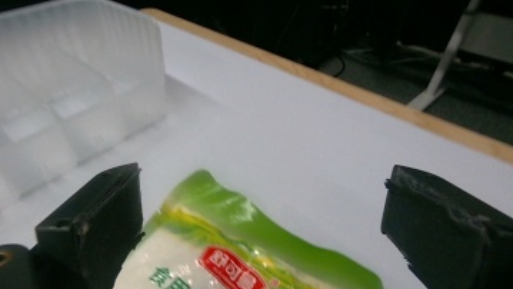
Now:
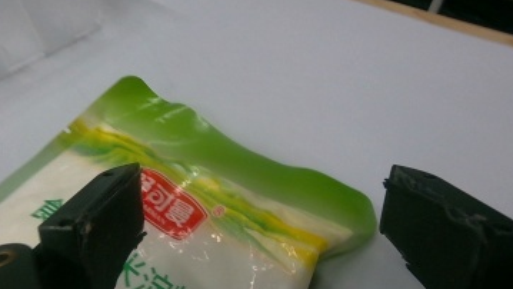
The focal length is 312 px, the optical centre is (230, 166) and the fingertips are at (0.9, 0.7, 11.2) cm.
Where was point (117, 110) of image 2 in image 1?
[189, 194]
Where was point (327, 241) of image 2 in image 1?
out of view
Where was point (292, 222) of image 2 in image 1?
out of view
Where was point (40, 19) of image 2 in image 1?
[127, 114]
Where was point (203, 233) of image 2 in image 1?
out of view
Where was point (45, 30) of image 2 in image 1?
[128, 122]
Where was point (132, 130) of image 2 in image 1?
[203, 213]
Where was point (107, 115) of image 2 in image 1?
[182, 197]
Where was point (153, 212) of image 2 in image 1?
[228, 280]
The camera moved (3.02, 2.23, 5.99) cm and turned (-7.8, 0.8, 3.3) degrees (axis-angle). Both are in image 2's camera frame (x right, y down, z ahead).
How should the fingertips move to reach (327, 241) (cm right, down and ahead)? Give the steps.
In image 1: out of view, so can't triangulate
Estimated depth ≈ 12.7 cm
Right of the camera = (x - centre x) · depth / focal length = (327 - 230) · 12.7 / 312 = 3.9 cm
Down from the camera = (y - centre y) · depth / focal length = (241 - 166) · 12.7 / 312 = 3.1 cm
Offset = (right, down, depth) - fingertips = (3.9, 3.1, 12.7) - (0.9, 0.7, 11.2) = (3.0, 2.4, 1.5) cm
Would closing now pinch that exact spot? no
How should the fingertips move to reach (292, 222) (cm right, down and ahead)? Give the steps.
In image 1: out of view, so can't triangulate
Estimated depth ≈ 12.5 cm
Right of the camera = (x - centre x) · depth / focal length = (292 - 230) · 12.5 / 312 = 2.5 cm
Down from the camera = (y - centre y) · depth / focal length = (222 - 166) · 12.5 / 312 = 2.2 cm
Offset = (right, down, depth) - fingertips = (2.5, 2.2, 12.5) - (0.9, 0.7, 11.2) = (1.6, 1.5, 1.3) cm
Would closing now pinch that exact spot? no
